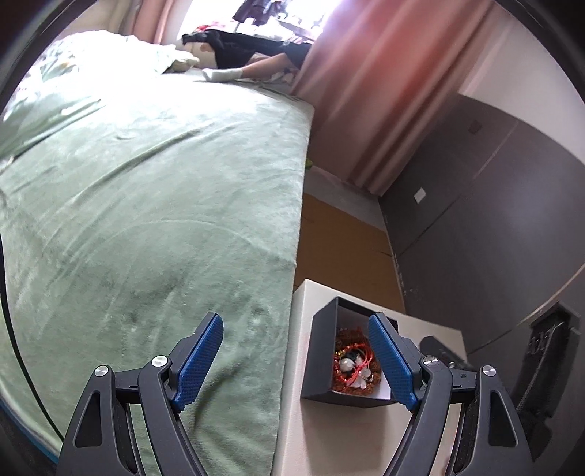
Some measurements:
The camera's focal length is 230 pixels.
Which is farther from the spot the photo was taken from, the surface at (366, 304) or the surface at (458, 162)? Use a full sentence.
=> Comparing the surface at (458, 162) and the surface at (366, 304), the more distant object is the surface at (458, 162).
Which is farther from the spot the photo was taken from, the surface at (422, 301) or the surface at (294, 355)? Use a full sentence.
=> Comparing the surface at (294, 355) and the surface at (422, 301), the more distant object is the surface at (422, 301).
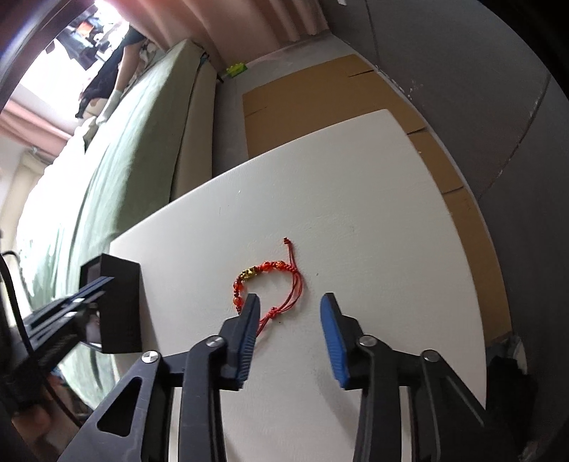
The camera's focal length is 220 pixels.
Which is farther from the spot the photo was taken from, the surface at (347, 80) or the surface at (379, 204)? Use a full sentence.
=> Comparing the surface at (379, 204) and the surface at (347, 80), the more distant object is the surface at (347, 80).
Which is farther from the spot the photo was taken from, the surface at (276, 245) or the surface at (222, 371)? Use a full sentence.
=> Comparing the surface at (222, 371) and the surface at (276, 245), the more distant object is the surface at (276, 245).
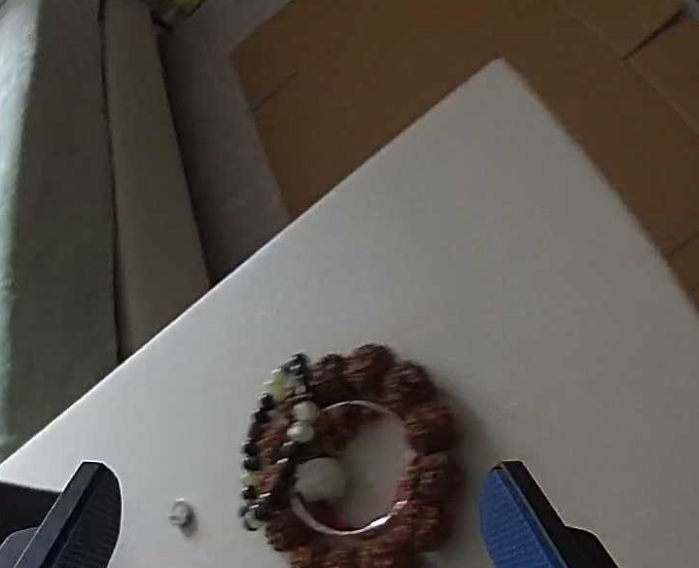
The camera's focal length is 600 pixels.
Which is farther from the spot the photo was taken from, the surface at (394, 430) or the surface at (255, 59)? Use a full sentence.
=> Comparing the surface at (255, 59) and the surface at (394, 430), the more distant object is the surface at (255, 59).
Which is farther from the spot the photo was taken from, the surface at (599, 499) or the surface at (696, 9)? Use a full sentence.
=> Comparing the surface at (696, 9) and the surface at (599, 499), the more distant object is the surface at (696, 9).
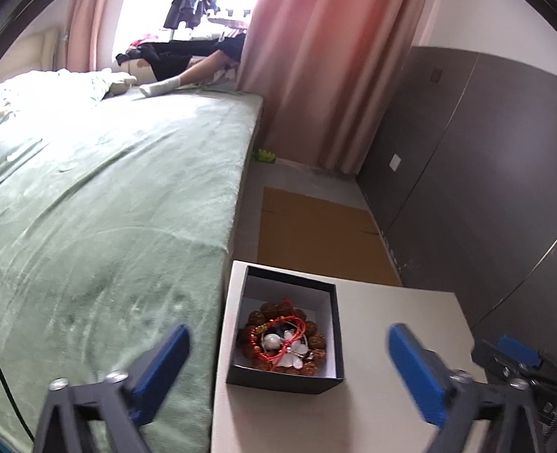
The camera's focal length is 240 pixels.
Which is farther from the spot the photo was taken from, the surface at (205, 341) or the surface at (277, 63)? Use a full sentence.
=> Comparing the surface at (277, 63) and the surface at (205, 341), the more distant object is the surface at (277, 63).
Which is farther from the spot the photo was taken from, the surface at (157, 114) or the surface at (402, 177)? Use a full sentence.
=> Comparing the surface at (402, 177) and the surface at (157, 114), the more distant object is the surface at (402, 177).
